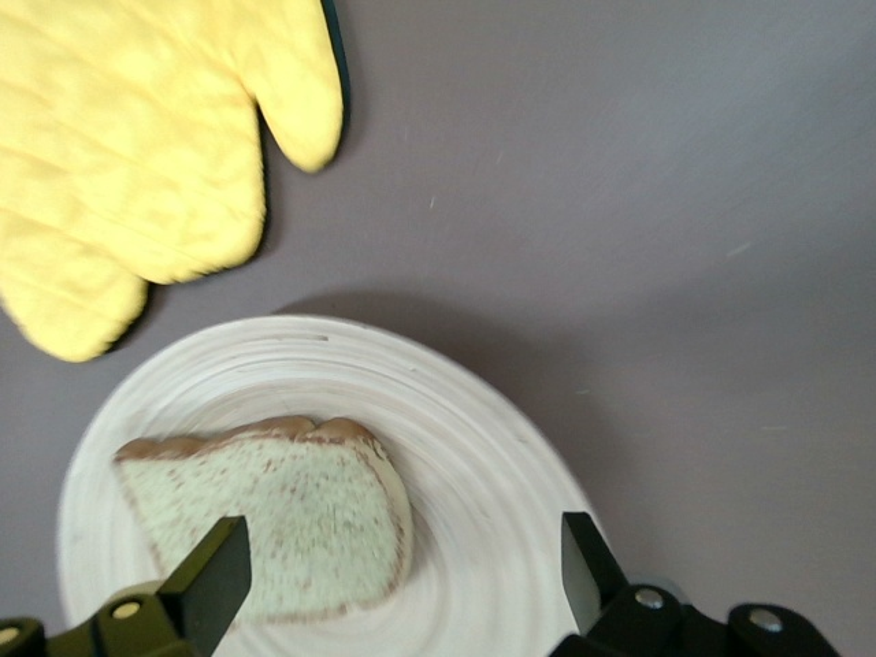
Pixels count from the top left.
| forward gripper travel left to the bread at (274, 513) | 96 mm |
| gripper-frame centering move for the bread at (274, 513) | 72 mm left, then 43 mm down |
